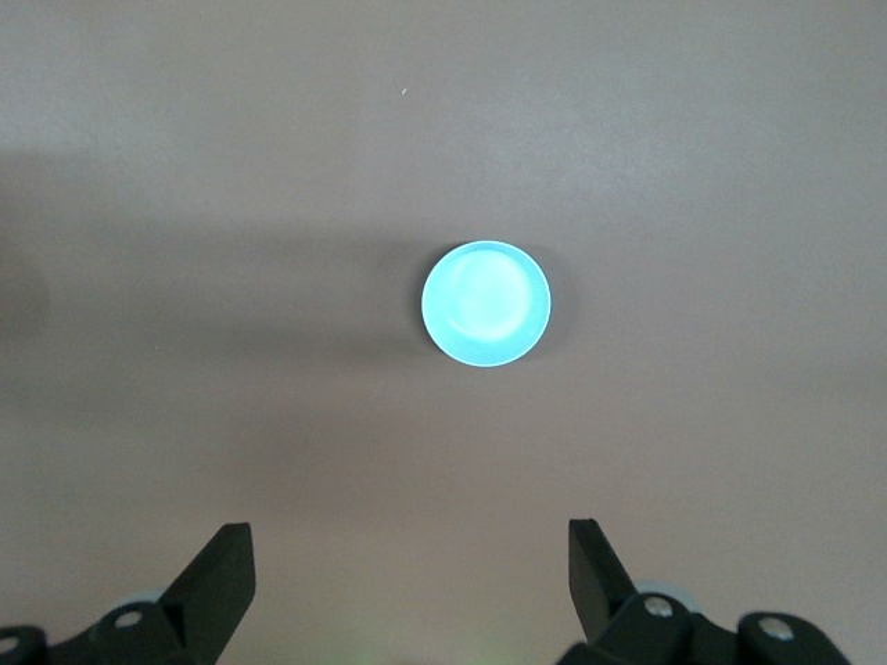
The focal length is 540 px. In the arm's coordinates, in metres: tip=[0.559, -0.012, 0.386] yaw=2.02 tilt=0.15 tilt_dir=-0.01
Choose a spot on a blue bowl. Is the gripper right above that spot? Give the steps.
Blue bowl: at (485, 297)
Where the gripper would land: (457, 299)
Error right in the image: about 0.029 m
Error up in the image: about 0.002 m
Image right, in the arm's axes = (cos(yaw), sin(yaw)) = (cos(2.02), sin(2.02)) = (-0.434, 0.901)
Image up, in the arm's axes = (-sin(yaw), cos(yaw)) = (-0.901, -0.434)
Move = error right * image right + error up * image up = 0.029 * (-0.434, 0.901) + 0.002 * (-0.901, -0.434) = (-0.014, 0.025) m
Goal = tip + move = (0.559, -0.012) + (-0.014, 0.025) = (0.545, 0.013) m
Length of the move = sqrt((-0.014)^2 + 0.025^2) = 0.029 m
Lined up (within 0.02 m)? 0.029 >= 0.02, so no
